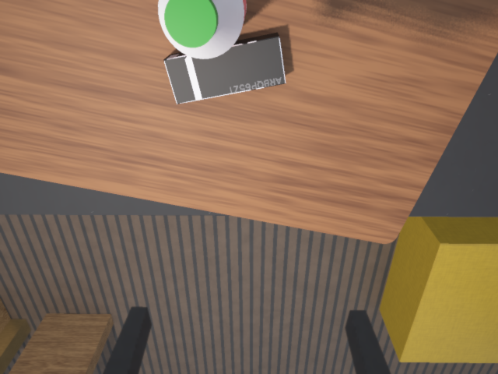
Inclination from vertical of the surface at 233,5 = 28 degrees
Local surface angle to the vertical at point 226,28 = 28 degrees
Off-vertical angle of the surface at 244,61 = 90 degrees
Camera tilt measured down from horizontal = 60 degrees
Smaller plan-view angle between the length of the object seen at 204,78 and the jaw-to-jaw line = 11 degrees
